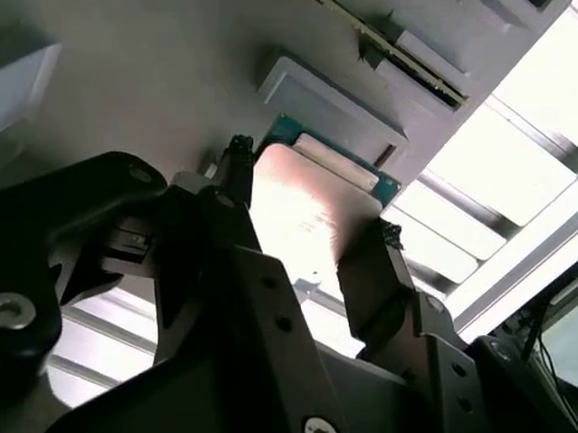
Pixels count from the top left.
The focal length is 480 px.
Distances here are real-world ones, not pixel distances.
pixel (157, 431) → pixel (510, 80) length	7.1 inches.
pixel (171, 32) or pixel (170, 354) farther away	Pixel (171, 32).
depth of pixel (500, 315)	9.7 inches.
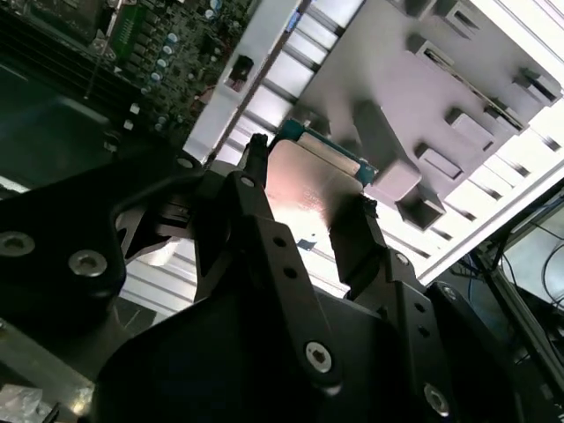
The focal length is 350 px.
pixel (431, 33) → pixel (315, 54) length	4.3 inches.
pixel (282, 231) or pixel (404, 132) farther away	Pixel (404, 132).
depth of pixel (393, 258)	4.6 inches.
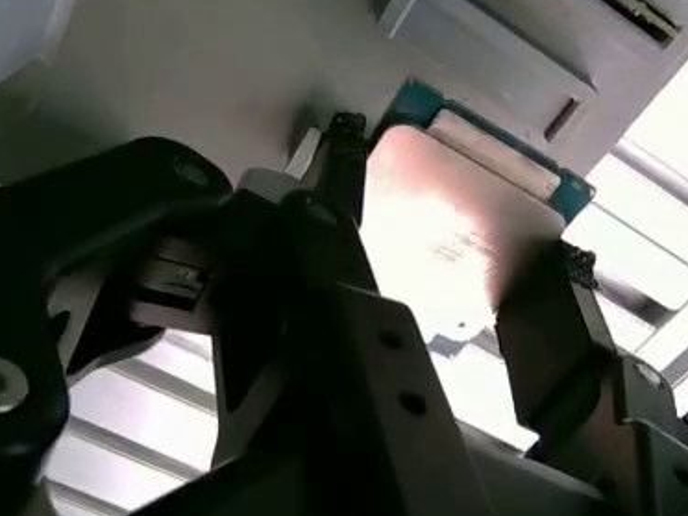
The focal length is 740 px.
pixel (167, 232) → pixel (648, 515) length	2.8 inches.
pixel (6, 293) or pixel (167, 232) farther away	Pixel (167, 232).
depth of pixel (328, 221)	4.3 inches.
